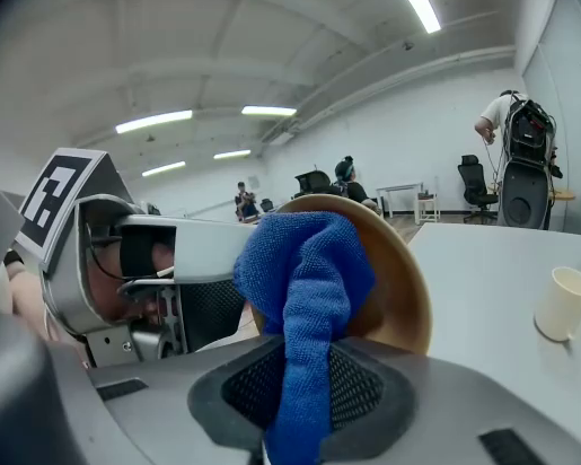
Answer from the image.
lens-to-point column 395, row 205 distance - 3.30 m.
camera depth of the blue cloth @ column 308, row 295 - 0.09 m.
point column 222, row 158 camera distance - 5.68 m.
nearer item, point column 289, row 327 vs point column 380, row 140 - Point column 289, row 327.
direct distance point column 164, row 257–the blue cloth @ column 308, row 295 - 0.08 m.
